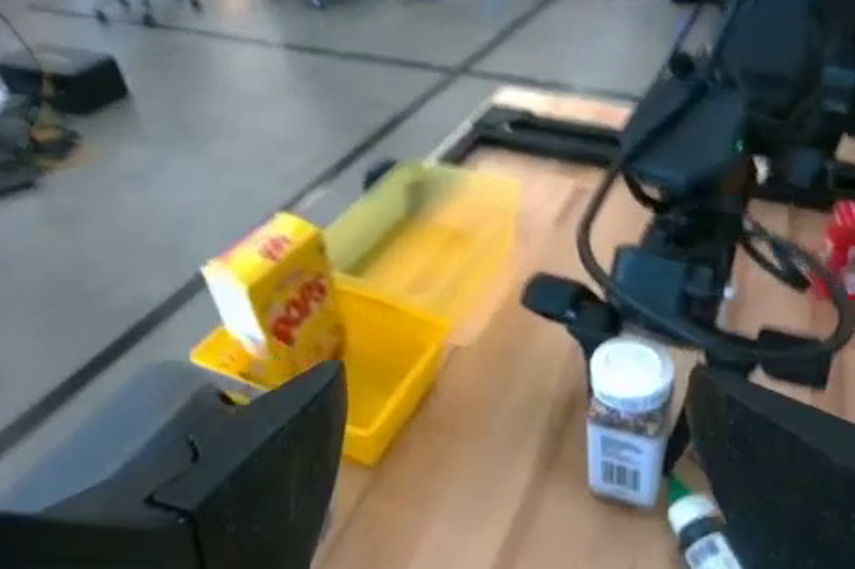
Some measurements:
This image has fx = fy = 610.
<question>To get to the white cap at (631, 368) in this view, which way must the yellow tray at (394, 333) slide, left or right?
A. right
B. left</question>
<answer>A</answer>
<question>Is the white cap at (631, 368) more than 10 cm in width?
A. Yes
B. No</question>
<answer>B</answer>
<question>Toward the yellow tray at (394, 333) in the image: is the white lid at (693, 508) moved up or down?
A. down
B. up</question>
<answer>B</answer>
<question>Toward which side of the image, left or right, must the white lid move to be horizontally centred?
A. right
B. left</question>
<answer>B</answer>
<question>The white lid remains still. In the picture, must the white cap at (631, 368) travel down or up to get to it?
A. down
B. up</question>
<answer>A</answer>
